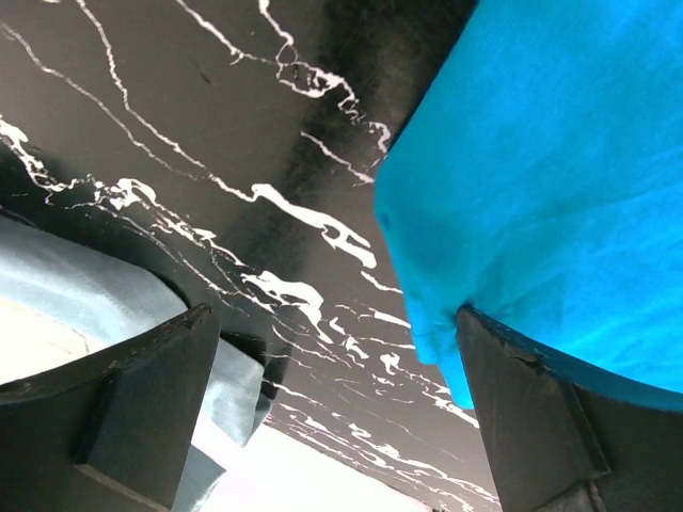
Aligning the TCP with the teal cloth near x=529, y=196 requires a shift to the right.
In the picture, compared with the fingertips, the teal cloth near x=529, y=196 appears higher.
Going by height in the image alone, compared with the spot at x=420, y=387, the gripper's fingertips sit higher.
